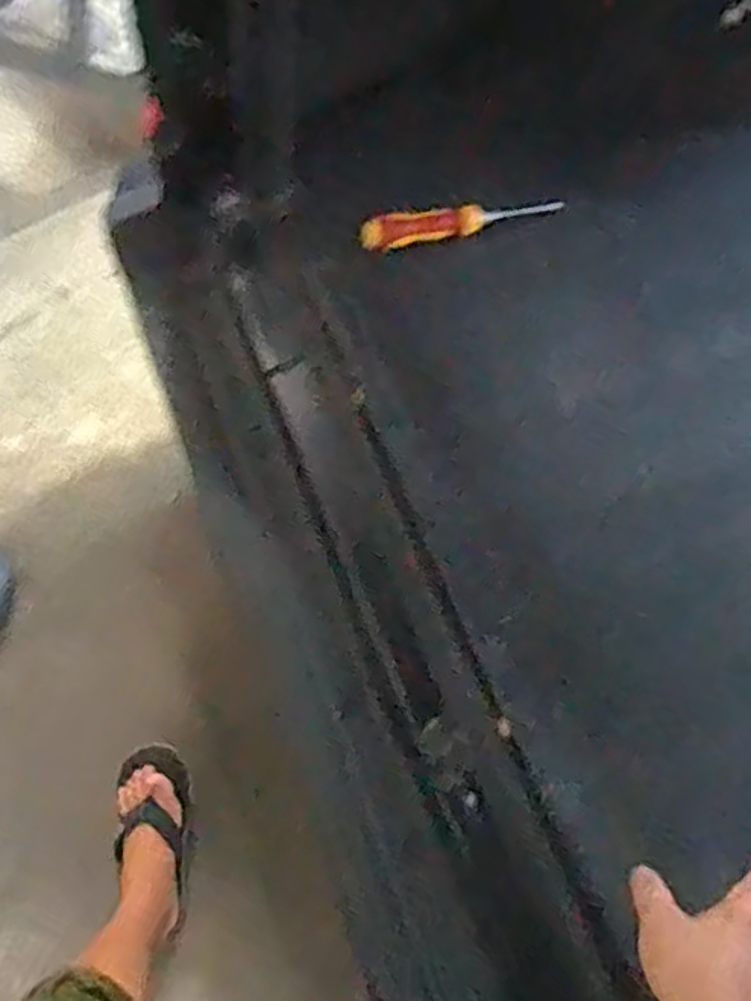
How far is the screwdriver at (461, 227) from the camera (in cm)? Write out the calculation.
Edges: (358, 239), (563, 202)
True size across the line of sight: about 21.8 cm
Size in the image = sqrt((563 - 358)^2 + (239 - 202)^2) = 208 px
Focal length: about 850 px
Depth = focal length * true size / size in the image = 850 * 21.8 / 208 = 89.1 cm
